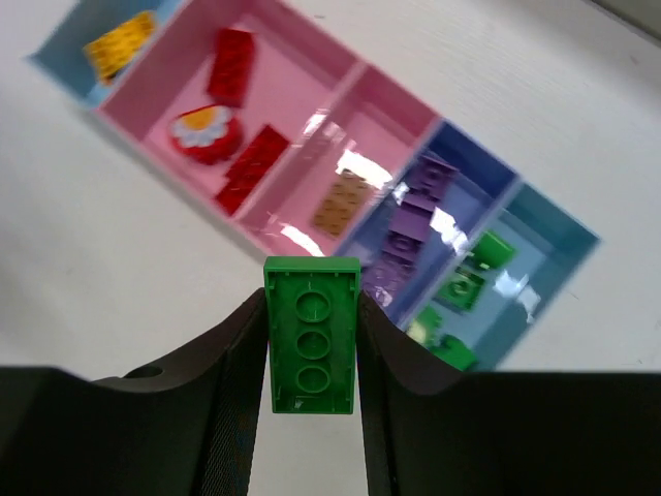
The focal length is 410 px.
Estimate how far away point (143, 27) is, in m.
0.346
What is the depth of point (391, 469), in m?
0.070
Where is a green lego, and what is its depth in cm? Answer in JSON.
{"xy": [313, 291], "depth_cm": 13.2}
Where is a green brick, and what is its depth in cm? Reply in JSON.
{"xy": [492, 252], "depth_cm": 32.2}
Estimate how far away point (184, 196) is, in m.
0.391
